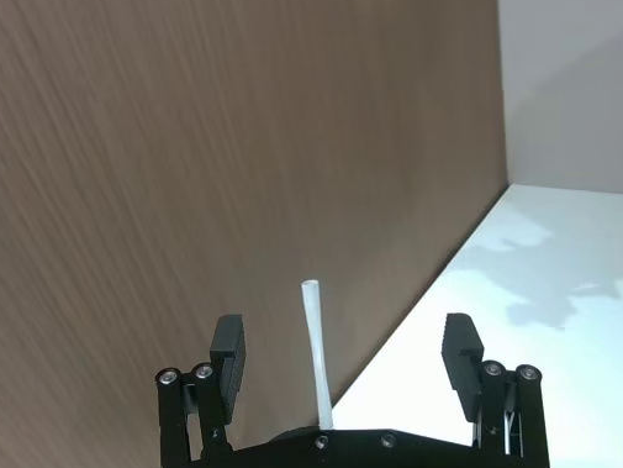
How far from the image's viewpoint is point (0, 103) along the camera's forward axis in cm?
22.0

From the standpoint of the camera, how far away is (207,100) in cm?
30.3

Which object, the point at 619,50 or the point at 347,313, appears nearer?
the point at 347,313

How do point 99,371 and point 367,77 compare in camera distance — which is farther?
point 367,77

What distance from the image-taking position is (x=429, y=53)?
0.50 m

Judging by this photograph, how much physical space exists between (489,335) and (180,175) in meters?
0.36

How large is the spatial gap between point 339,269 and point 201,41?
0.23 m

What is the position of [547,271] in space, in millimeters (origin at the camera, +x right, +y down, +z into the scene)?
(277, 44, 561)

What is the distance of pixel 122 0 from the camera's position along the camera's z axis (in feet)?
0.83

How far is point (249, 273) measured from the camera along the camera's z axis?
0.36 metres

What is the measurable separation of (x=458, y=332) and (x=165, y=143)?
20.0cm

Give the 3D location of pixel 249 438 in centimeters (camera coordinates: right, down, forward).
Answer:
(-4.9, 16.3, 38.7)

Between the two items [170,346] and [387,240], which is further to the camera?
[387,240]

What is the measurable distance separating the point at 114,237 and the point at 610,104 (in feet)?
2.06

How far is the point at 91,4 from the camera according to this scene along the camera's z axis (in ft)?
0.79

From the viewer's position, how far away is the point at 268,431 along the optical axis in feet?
1.32

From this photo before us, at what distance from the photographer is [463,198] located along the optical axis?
2.040 ft
